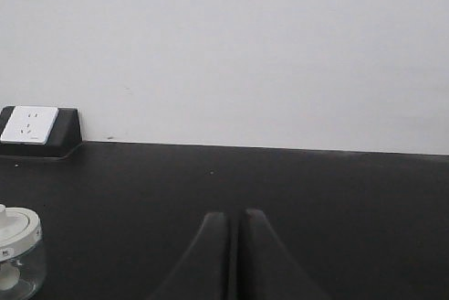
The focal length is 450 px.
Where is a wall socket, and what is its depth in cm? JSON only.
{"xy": [29, 123], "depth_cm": 85.7}
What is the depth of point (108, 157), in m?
0.837
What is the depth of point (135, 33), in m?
0.834
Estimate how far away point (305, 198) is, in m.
0.703
